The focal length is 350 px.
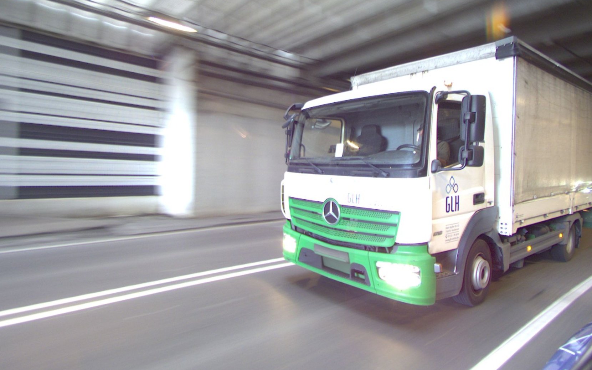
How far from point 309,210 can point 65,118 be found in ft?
25.5

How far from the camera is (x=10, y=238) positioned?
7038 millimetres

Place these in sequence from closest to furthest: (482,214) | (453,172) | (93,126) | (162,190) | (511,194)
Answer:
(453,172) < (482,214) < (511,194) < (93,126) < (162,190)

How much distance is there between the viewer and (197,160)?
32.6ft

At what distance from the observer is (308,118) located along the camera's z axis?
5.21m

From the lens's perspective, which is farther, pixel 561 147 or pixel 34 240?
pixel 34 240

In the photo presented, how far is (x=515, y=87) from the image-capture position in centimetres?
432

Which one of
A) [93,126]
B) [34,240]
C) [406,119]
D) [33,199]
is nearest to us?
[406,119]

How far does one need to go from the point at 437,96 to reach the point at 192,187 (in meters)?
7.70

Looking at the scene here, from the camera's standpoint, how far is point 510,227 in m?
5.27

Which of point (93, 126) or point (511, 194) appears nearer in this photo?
point (511, 194)

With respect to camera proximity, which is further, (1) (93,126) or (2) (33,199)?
(1) (93,126)

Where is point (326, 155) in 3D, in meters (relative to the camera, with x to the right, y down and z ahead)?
(0.42, -0.39, 4.84)

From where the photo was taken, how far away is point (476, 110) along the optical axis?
3.43 metres

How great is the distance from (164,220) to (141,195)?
5.72 ft

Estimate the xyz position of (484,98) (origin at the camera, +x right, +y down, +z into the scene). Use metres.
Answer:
(1.88, -0.83, 3.57)

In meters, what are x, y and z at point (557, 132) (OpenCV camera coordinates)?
(3.77, -0.74, 5.19)

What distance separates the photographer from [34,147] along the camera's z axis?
28.2 feet

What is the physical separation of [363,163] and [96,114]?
27.8ft

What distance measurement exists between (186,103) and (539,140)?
8152 millimetres

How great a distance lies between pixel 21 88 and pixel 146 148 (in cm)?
328

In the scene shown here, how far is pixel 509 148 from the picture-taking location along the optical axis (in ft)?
14.4

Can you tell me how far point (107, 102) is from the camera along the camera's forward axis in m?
9.69
